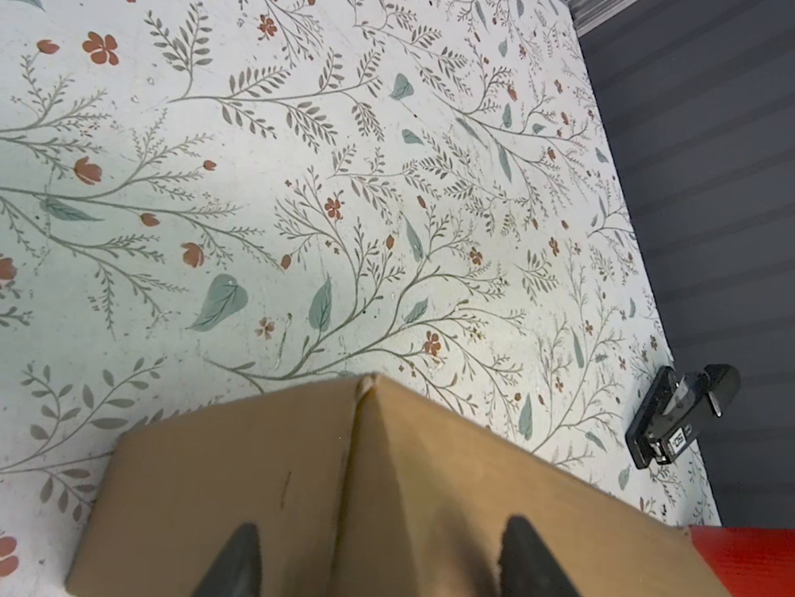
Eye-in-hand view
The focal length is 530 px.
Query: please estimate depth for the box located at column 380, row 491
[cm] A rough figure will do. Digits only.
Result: 9
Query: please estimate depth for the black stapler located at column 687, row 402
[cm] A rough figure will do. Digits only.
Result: 51
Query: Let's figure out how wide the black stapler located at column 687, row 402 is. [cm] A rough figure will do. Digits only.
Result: 7
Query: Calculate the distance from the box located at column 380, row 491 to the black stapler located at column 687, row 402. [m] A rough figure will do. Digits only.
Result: 0.53
